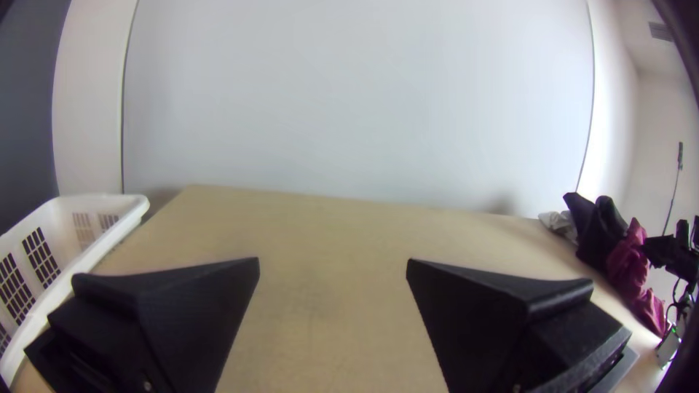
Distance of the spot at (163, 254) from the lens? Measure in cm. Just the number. 28.7
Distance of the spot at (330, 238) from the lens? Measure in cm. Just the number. 40.0
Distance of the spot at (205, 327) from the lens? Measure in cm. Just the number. 6.3
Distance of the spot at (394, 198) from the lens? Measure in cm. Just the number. 72.3
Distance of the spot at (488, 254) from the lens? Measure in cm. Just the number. 40.3
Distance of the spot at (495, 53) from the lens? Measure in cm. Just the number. 55.8
